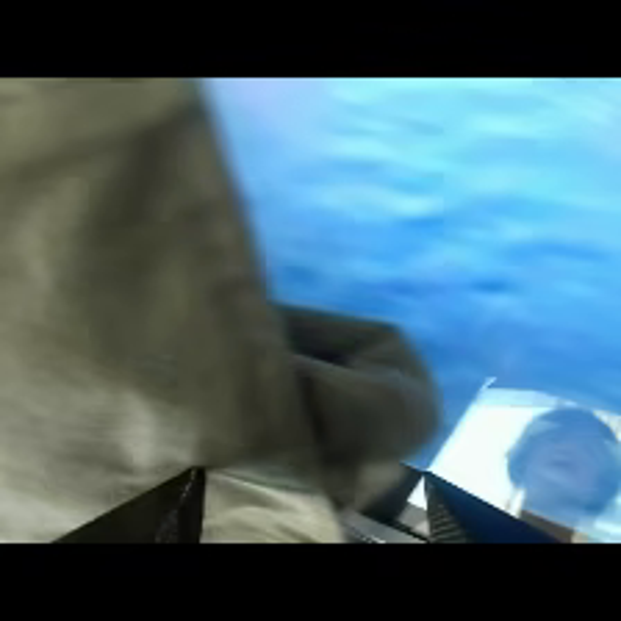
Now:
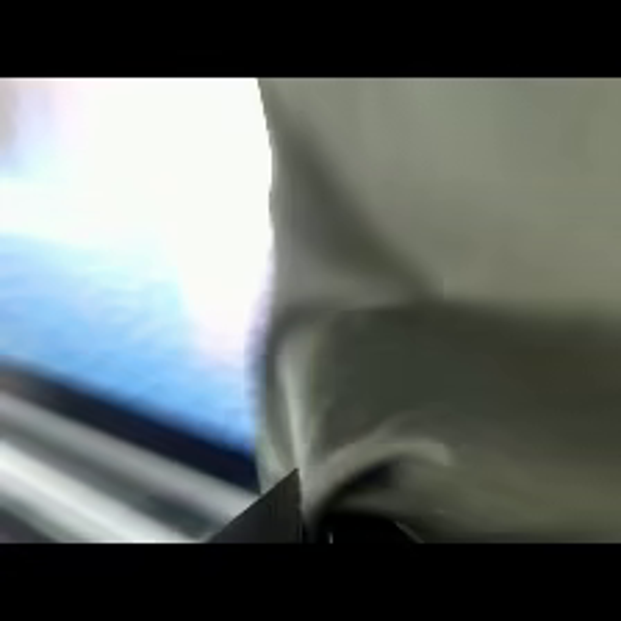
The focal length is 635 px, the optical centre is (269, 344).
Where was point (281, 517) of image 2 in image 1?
on the gripper
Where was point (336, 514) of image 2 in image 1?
on the gripper
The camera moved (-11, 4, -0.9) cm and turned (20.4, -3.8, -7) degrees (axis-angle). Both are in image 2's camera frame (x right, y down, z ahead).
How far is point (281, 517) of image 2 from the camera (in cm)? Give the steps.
In image 1: it moves with the camera, so can't triangulate
Depth ~ 12.6 cm
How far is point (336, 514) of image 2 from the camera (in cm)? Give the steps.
In image 1: it moves with the camera, so can't triangulate
Depth ~ 12.8 cm
